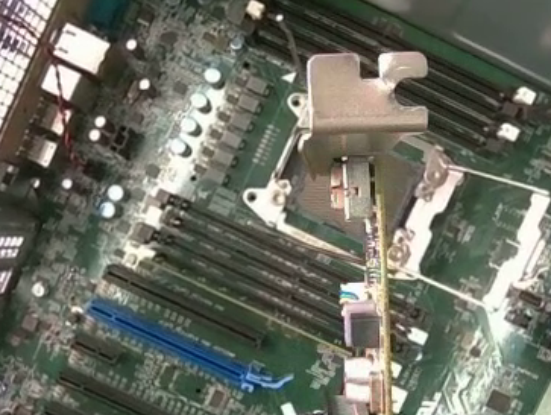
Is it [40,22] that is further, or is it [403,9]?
[403,9]

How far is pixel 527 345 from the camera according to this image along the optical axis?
0.31m

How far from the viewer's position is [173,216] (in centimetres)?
31.8

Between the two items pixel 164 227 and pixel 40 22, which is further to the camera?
pixel 164 227

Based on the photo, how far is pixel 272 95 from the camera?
324mm

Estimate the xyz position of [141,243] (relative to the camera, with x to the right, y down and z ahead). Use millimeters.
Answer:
(-69, 20, 320)

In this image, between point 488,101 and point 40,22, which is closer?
point 40,22

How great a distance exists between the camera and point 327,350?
0.32 m

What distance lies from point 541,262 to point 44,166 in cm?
26.5

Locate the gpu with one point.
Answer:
(375,272)

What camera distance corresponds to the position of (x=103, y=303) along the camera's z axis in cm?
32.3

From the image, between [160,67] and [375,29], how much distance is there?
116 millimetres

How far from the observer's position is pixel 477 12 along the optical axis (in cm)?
28.2

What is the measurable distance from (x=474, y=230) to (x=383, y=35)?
0.11 metres

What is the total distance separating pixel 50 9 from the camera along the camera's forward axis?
295mm

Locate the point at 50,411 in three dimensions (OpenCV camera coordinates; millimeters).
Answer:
(-120, 109, 319)

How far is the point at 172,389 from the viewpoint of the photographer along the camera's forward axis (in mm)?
319

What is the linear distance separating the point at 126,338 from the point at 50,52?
14.7 centimetres
